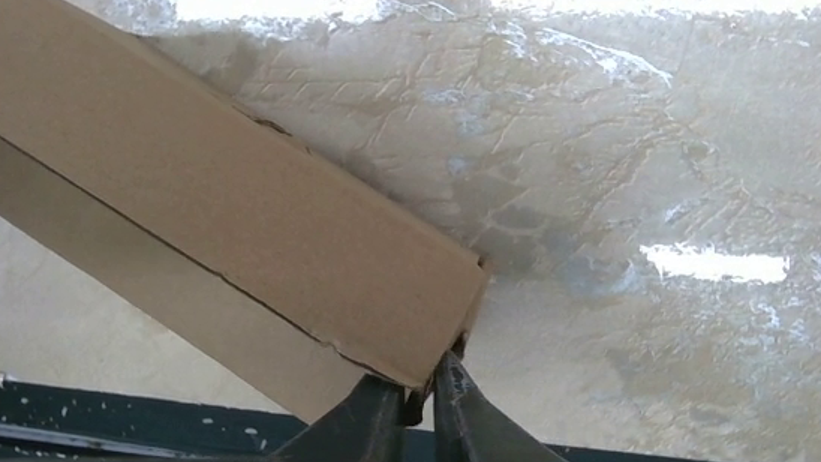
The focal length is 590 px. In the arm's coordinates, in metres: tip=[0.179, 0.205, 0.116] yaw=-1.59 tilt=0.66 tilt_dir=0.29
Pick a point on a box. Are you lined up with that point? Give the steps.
Box: pixel (294, 275)
Spot straight below the gripper: (479, 273)
Offset right in the image ≈ -0.024 m
Offset up in the image ≈ 0.026 m
Image right, in the arm's axes = (cos(yaw), sin(yaw)) = (cos(-1.59), sin(-1.59)) = (-0.019, -1.000)
Image up, in the arm's axes = (-sin(yaw), cos(yaw)) = (1.000, -0.019)
Move = offset right · image right + offset up · image up = -0.024 · (-0.019, -1.000) + 0.026 · (1.000, -0.019) = (0.026, 0.024) m
Goal = tip + move = (0.179, 0.205) + (0.026, 0.024) = (0.205, 0.229) m
Length of the move = √(0.026² + 0.024²) = 0.035 m
Lined up (within 0.02 m)? 0.035 ≥ 0.02, so no
